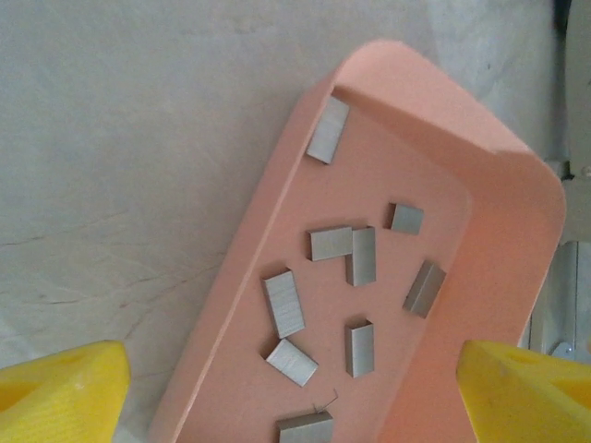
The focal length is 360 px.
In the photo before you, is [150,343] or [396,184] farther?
[396,184]

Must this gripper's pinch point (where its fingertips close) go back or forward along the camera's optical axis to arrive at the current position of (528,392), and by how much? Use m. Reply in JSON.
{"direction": "back", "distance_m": 0.026}

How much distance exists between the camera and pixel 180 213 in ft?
0.440

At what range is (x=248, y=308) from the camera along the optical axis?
0.150 m

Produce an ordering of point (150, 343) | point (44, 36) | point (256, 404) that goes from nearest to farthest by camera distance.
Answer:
point (44, 36) → point (150, 343) → point (256, 404)

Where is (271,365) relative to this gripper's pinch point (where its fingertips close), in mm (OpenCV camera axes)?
(-9, 27, 63)

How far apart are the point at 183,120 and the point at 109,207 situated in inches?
1.57

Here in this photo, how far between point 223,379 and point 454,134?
0.465 ft

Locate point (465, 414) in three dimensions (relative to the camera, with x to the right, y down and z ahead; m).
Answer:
(0.079, 0.087, 0.162)

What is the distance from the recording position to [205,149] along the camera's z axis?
13.4cm

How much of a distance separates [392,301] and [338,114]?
0.312ft

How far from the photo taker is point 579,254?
0.741 ft

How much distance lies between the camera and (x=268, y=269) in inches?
5.94

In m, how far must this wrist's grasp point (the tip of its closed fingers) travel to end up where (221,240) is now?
0.063

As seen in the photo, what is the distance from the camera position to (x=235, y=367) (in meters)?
0.152

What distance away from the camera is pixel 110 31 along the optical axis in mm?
117

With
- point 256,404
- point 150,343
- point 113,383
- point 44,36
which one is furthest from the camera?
point 256,404

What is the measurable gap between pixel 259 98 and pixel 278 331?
94mm

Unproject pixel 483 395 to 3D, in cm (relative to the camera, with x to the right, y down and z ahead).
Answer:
(4.4, 4.0, 8.2)

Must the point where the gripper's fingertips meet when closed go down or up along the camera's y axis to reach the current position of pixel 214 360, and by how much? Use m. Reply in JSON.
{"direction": "down", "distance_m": 0.021}

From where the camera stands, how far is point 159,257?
133 millimetres

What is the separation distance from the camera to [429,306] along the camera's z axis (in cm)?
18.6

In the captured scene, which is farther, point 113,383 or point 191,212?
point 191,212

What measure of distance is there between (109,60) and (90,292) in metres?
0.079

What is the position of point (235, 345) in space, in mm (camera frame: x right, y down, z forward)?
(-23, 51, 150)

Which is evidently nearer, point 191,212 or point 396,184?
point 191,212

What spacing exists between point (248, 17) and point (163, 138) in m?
0.056
